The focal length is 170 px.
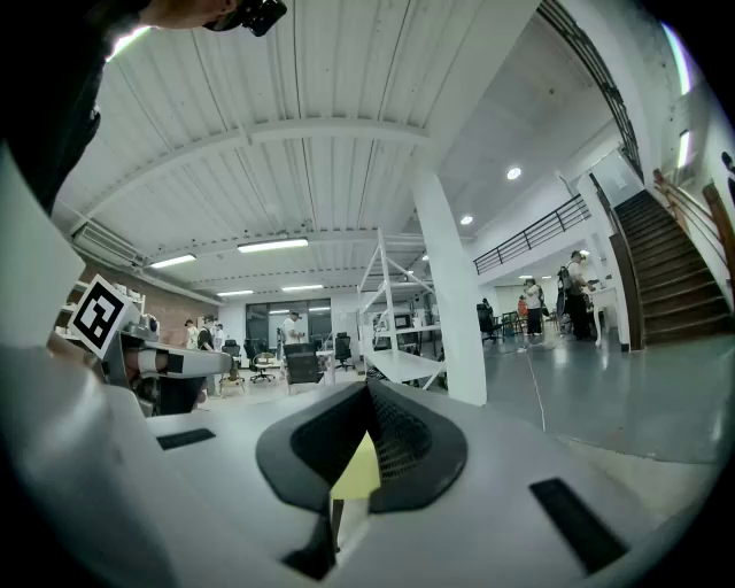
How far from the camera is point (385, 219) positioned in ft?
9.492

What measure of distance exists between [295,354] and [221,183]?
252.8 centimetres

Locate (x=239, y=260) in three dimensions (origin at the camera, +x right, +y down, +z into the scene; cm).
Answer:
(-301.5, -85.2, 349.2)

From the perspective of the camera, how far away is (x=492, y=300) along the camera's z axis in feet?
17.360

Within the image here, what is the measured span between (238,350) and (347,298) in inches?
136.68

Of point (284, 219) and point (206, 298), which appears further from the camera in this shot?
point (206, 298)

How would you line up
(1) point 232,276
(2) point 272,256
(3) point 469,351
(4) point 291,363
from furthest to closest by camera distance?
1. (1) point 232,276
2. (2) point 272,256
3. (4) point 291,363
4. (3) point 469,351

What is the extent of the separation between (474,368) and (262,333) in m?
5.375

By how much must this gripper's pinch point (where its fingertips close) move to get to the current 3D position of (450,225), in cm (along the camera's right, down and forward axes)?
(78.2, -71.5, 136.2)

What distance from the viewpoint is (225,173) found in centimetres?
144.1

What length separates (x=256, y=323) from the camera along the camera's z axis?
4.727 m

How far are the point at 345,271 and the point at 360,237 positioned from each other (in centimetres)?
209.2

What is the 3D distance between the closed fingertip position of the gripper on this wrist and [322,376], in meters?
2.861

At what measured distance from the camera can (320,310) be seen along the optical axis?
16.745 ft

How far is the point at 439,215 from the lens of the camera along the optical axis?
1.482 meters

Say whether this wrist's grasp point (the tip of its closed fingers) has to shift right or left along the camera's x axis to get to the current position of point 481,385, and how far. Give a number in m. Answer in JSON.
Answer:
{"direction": "right", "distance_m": 0.938}

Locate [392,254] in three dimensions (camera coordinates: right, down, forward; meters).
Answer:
(0.272, -0.469, 1.896)

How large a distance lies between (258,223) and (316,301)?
9.837 feet

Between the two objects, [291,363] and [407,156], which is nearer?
[407,156]

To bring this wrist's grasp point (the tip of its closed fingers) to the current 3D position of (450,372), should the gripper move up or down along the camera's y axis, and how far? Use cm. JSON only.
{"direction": "down", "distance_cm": 59.2}

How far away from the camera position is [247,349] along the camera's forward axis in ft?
13.068

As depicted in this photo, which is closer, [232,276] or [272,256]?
[272,256]

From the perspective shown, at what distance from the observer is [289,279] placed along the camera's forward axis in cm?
482.4

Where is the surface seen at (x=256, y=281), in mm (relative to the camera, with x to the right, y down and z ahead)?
(-3228, -419, 4531)

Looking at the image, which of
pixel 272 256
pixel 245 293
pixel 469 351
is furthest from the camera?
pixel 245 293

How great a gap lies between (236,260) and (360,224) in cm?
303.3

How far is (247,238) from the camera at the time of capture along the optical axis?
9.115 feet
